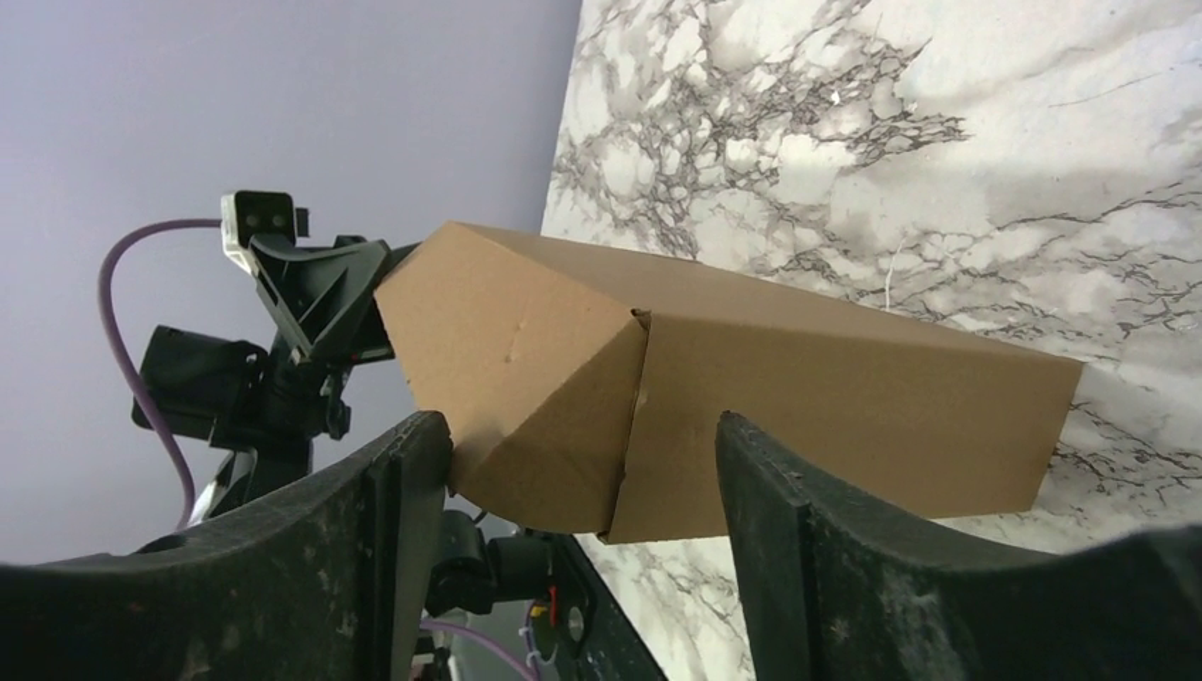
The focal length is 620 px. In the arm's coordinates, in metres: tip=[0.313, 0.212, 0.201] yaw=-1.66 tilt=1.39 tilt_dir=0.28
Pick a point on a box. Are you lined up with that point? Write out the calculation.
Box: pixel (681, 383)
Going straight down, the gripper lands at: (583, 422)
Gap right in the picture ≈ 0.016 m
Gap up in the picture ≈ 0.007 m
Picture right, in the arm's axes = (cos(yaw), sin(yaw)) = (cos(-1.66), sin(-1.66)) = (-0.089, -0.996)
Picture up, in the arm's axes = (-sin(yaw), cos(yaw)) = (0.996, -0.089)
Move = gap right × picture right + gap up × picture up = 0.016 × (-0.089, -0.996) + 0.007 × (0.996, -0.089) = (0.006, -0.017) m
New position = tip + move = (0.313, 0.212) + (0.006, -0.017) = (0.319, 0.195) m
Distance to move = √(0.006² + (-0.017)²) = 0.018 m
Lined up (within 0.02 m)? 0.018 < 0.02, so yes
